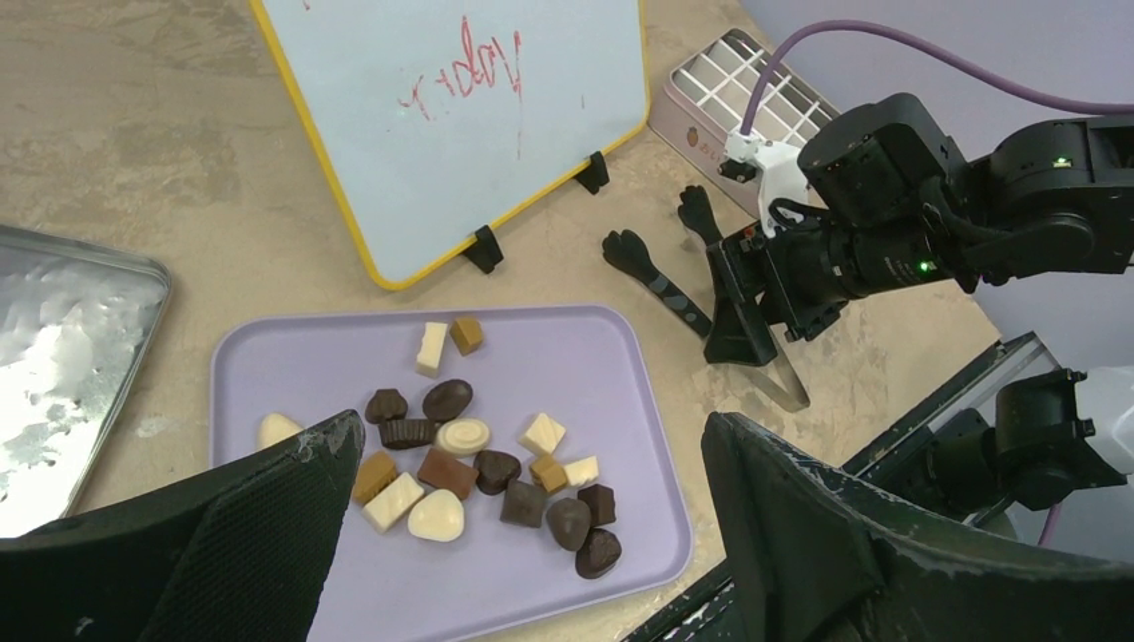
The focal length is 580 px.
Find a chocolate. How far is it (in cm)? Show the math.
Pixel: (498, 467)
Edge pixels: (478, 485), (509, 454)
Span in the image = √((509 - 478)² + (485 - 454)²) = 44 px
Real span ≈ 2.9 cm
Depth = focal length · real span / span in the image = 580 · 2.9 / 44 = 38.2 cm
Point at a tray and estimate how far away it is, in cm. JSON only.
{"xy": [301, 367], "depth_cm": 38.3}
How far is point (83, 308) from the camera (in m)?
0.351
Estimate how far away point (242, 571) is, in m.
0.093
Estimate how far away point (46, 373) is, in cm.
33.0
